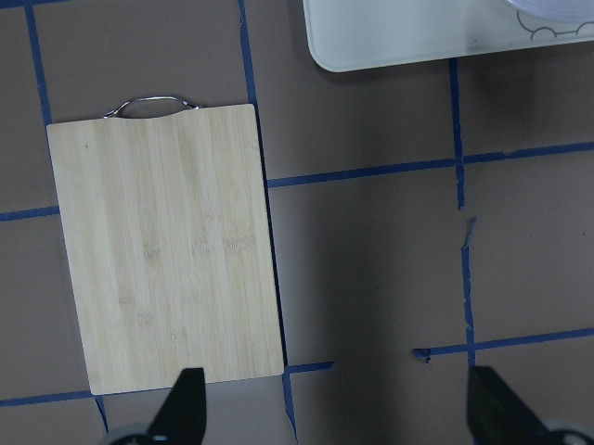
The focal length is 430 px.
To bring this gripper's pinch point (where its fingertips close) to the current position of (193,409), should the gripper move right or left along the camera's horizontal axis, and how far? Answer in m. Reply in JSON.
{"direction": "left", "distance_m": 0.045}

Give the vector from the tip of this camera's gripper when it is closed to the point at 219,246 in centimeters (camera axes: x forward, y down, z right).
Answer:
(36.0, -3.1, -10.9)

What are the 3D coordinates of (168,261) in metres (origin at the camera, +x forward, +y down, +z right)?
(0.520, 0.046, -0.158)

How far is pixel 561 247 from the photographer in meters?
0.536

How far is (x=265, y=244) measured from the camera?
522 millimetres

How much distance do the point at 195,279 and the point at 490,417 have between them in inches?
17.19

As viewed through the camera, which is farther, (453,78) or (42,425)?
(42,425)

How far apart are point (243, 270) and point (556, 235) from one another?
39.0 cm

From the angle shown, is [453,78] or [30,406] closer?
[453,78]

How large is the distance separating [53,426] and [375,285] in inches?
17.75

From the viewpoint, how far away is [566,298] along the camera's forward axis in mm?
546

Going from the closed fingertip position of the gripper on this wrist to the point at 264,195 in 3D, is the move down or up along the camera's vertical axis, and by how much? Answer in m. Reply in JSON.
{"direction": "up", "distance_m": 0.092}

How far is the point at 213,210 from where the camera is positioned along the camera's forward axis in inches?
20.24

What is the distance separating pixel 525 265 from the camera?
53.8cm

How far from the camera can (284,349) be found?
54.5cm

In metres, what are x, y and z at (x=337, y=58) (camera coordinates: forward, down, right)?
(0.501, -0.193, 0.044)

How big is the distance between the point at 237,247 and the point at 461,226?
10.89 inches

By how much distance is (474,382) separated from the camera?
0.139 m

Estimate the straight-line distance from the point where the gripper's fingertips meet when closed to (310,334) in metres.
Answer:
0.393

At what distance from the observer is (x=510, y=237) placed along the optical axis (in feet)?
1.749

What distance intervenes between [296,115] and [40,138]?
0.993 ft

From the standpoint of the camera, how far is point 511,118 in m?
0.516

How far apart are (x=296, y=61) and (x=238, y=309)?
1.001 feet

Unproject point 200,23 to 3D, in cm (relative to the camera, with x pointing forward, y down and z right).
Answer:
(49.5, -23.1, -11.3)
